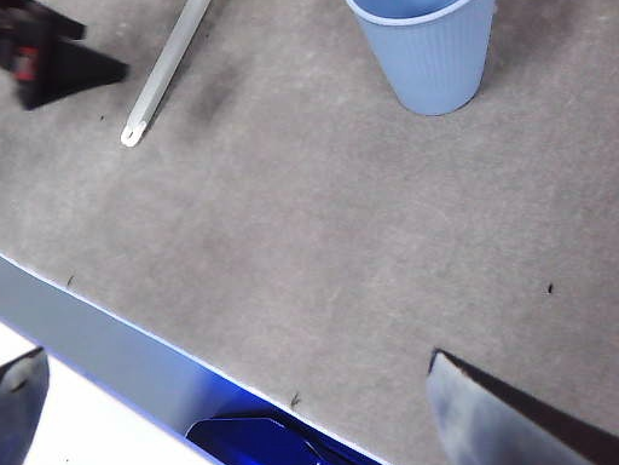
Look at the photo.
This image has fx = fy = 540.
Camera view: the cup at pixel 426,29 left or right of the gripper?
Right.
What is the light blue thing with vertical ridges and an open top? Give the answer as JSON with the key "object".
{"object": "cup"}
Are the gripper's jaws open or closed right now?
The gripper is open, with a wide gap between its two jaws.
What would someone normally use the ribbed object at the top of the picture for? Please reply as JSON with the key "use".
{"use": "holding drinks"}
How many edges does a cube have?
A cube has 12 edges.
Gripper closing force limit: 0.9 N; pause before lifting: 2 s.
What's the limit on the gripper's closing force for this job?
The closing force is limited to 0.9 N.
